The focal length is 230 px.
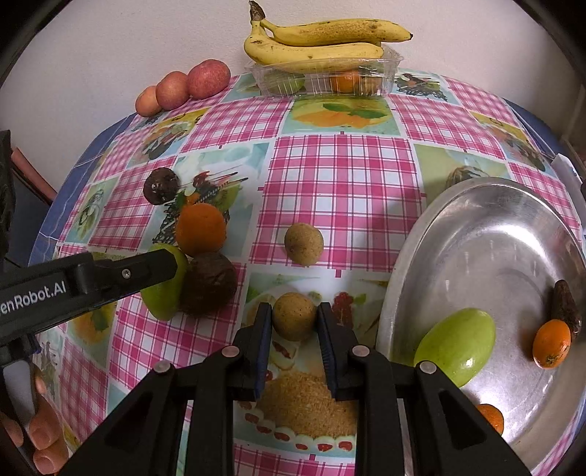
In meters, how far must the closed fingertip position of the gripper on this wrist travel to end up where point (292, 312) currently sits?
0.017

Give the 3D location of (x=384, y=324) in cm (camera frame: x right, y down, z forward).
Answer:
(4.1, 3.3, 9.0)

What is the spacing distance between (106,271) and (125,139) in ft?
1.375

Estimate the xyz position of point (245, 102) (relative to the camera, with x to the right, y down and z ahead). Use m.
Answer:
(-0.063, -0.205, 0.256)

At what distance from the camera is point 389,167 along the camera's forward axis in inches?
6.19

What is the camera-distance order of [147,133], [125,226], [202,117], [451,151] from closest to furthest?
1. [451,151]
2. [125,226]
3. [202,117]
4. [147,133]

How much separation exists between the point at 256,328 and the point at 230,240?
0.085m

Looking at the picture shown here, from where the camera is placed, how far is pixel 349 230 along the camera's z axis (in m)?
0.147

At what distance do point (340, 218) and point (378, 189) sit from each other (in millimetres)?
38

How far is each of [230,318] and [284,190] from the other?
10.1 cm

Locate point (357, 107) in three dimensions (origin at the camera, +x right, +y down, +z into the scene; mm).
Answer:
(72, -159, 202)

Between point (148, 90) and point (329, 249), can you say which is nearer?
point (329, 249)

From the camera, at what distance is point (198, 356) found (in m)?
0.129

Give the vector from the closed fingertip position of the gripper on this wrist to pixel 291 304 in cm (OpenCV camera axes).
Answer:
(-0.1, -0.9, -1.4)

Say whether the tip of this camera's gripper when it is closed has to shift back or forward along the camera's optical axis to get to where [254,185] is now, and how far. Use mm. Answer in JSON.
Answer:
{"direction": "forward", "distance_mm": 47}

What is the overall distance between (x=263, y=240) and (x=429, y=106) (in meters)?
0.257

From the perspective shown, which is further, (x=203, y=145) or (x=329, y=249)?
(x=203, y=145)

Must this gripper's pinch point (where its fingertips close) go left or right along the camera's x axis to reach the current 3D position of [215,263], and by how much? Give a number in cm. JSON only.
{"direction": "left", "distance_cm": 4.8}

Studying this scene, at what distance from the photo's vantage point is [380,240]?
5.53 inches

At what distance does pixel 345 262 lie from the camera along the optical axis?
0.457ft

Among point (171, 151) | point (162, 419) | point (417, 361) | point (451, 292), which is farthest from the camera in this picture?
point (171, 151)

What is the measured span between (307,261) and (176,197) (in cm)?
14.9

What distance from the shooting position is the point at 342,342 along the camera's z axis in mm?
86

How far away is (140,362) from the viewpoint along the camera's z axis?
0.434ft

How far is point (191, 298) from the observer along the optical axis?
126 millimetres

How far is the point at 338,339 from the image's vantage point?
8.7cm
